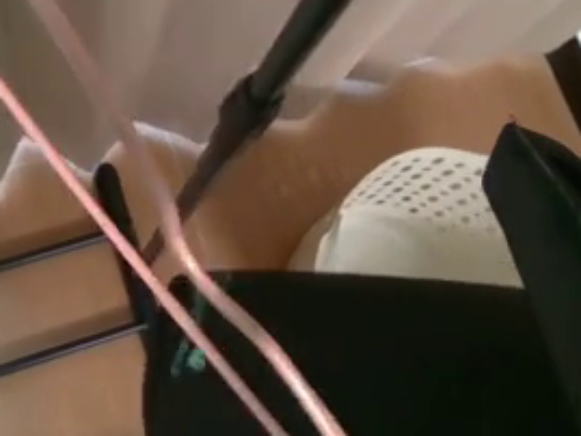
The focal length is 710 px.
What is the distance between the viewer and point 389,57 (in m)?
1.273

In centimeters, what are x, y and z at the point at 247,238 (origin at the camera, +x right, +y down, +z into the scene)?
(-7.6, 3.7, 126.3)

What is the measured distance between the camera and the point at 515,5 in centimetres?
123.0

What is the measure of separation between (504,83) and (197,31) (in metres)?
0.859

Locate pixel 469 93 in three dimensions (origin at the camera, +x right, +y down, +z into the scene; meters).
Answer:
(0.365, -0.255, 1.498)

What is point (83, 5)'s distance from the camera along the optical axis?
67.4cm

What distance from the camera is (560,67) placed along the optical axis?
5.026ft

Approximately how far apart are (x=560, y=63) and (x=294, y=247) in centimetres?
70.6

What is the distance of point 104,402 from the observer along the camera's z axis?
3.666 ft

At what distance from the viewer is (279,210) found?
1297 mm

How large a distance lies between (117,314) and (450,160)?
581mm

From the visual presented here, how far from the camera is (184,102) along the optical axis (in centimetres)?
109.3

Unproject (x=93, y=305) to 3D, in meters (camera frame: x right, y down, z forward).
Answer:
(-0.325, 0.148, 1.149)

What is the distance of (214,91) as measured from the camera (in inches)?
41.01

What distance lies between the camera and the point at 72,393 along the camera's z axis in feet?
3.624
